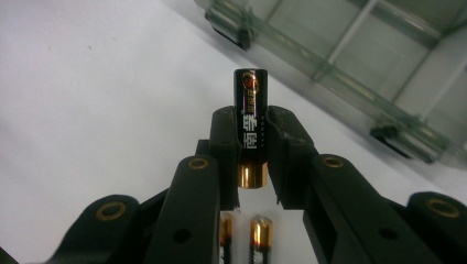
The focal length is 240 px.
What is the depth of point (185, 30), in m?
0.16
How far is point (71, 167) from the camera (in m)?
0.17
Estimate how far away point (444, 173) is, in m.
0.14
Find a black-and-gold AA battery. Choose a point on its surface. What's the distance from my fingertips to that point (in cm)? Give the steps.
Where the fingertips would meet: at (252, 145), depth ≈ 11.2 cm
Black-and-gold AA battery: at (250, 78), depth ≈ 9.6 cm
Ahead = object depth - fingertip depth = 9.6 - 11.2 = -1.6 cm
Right of the fingertips ≈ -0.2 cm
Down from the fingertips ≈ -2.8 cm
Total distance = √(ahead² + right² + down²) = √((-1.6)² + (-0.2)² + (-2.8)²) = 3.2 cm
